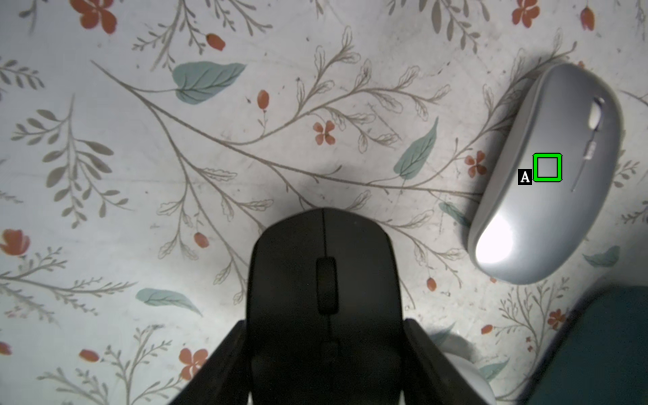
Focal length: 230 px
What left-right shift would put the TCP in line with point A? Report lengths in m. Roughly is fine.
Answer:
0.11 metres to the right to line up with point A.
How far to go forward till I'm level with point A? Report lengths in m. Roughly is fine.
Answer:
0.04 metres forward.
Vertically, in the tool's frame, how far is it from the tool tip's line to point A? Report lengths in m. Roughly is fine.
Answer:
Nudge it 0.05 metres up.
